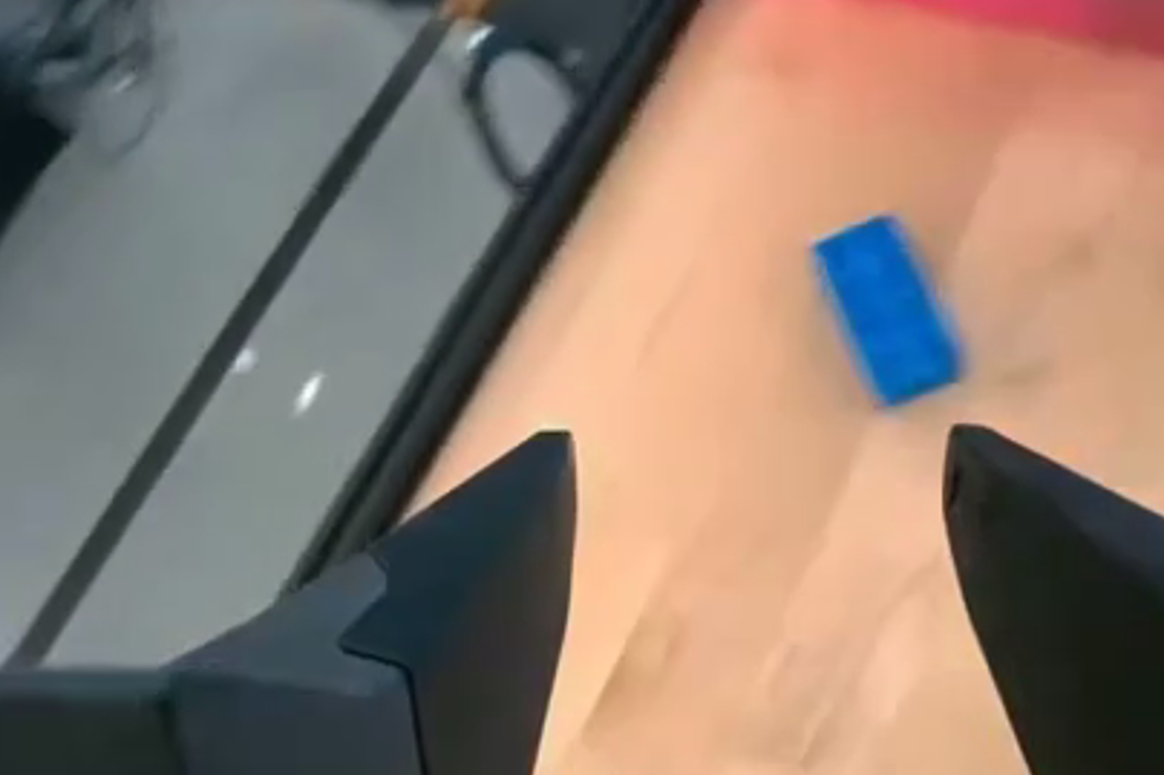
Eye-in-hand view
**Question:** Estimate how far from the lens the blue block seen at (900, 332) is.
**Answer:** Depth: 32.0 centimetres.

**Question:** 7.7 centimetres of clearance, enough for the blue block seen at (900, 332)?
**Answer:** yep

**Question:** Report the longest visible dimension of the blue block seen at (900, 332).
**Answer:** Estimated 6.4 centimetres.

